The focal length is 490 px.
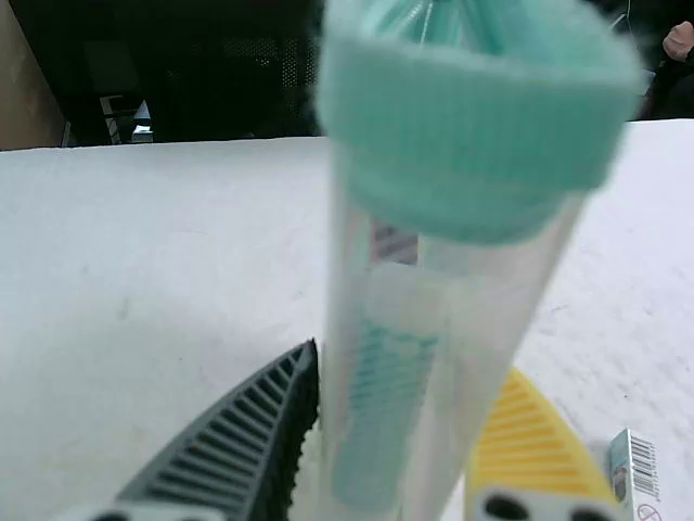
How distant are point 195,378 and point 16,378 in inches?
3.83

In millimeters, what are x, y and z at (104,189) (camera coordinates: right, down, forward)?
(-203, -64, 407)

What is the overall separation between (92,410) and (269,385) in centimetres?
19.7

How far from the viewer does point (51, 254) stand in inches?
13.63

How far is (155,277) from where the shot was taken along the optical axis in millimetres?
333

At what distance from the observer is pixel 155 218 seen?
38.0 cm

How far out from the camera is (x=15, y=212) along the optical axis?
38.1 cm

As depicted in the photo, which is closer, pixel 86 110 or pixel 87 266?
pixel 87 266

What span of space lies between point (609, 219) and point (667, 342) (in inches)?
5.35

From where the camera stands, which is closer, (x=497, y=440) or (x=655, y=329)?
(x=497, y=440)

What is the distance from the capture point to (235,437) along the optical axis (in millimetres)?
90

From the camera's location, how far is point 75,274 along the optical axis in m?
0.332

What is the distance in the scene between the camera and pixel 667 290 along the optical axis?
0.361 m

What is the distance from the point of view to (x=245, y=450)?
0.087 meters

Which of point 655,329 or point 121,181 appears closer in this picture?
point 655,329

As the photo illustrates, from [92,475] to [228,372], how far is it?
80mm

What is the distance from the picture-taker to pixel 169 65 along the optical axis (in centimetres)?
58.8

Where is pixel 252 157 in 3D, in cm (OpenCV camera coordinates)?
(-9.1, -10.1, 45.6)

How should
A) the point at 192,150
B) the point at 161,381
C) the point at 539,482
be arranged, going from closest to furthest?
the point at 539,482, the point at 161,381, the point at 192,150

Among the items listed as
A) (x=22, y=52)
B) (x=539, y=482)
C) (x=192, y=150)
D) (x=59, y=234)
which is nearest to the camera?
(x=539, y=482)

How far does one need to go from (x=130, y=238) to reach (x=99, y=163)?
0.389 ft

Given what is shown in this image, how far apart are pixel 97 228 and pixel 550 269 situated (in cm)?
33.7

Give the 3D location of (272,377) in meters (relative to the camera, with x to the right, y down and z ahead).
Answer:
(-0.018, 0.025, 0.111)
